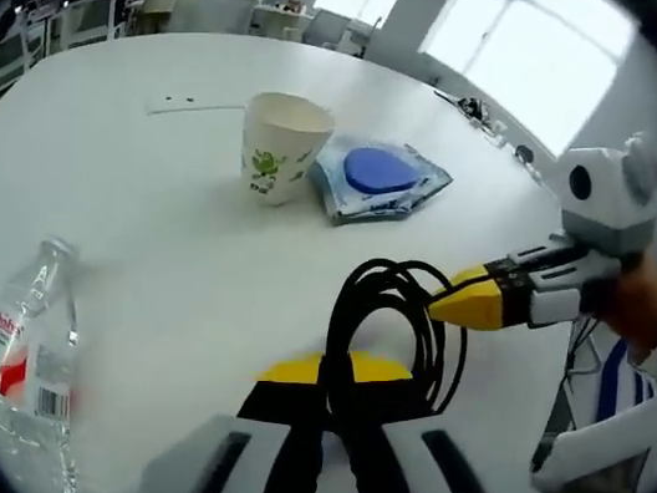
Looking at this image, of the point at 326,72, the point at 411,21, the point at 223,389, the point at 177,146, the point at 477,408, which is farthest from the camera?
the point at 411,21

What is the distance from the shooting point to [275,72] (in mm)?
451

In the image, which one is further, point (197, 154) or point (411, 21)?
point (411, 21)

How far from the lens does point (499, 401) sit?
18.2 centimetres

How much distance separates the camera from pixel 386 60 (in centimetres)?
235.5

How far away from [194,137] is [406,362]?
30.0 centimetres

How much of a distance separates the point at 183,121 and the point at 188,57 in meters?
0.306

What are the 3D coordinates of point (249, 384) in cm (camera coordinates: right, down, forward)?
(-4.7, 8.2, 13.5)

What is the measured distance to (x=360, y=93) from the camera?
541 millimetres

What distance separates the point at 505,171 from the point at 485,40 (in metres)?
1.963

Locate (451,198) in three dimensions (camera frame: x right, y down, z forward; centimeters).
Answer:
(19.2, -7.4, 37.5)

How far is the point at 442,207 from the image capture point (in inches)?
13.55

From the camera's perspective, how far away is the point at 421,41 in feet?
6.419

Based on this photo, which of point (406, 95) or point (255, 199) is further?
point (406, 95)

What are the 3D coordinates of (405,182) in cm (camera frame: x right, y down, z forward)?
(9.3, -7.8, 30.2)

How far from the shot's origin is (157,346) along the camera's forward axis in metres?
0.125

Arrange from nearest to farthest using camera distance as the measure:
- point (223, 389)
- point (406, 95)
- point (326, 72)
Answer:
1. point (223, 389)
2. point (326, 72)
3. point (406, 95)

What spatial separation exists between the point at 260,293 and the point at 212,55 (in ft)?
1.841

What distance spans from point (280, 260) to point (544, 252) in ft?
0.654

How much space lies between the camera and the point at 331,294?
0.196 metres

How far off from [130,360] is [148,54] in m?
0.618

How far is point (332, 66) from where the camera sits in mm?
646

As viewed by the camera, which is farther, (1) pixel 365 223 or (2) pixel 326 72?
(2) pixel 326 72
